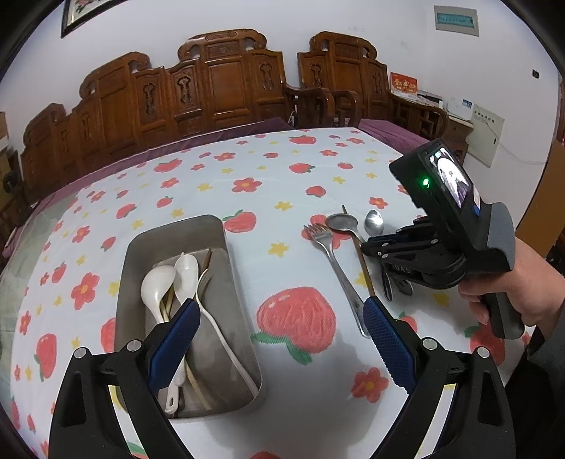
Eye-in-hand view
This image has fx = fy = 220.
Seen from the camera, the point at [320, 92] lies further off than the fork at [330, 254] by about 432 mm.
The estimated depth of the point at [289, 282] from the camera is 240 mm.
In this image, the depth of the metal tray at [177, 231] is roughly 245 mm.
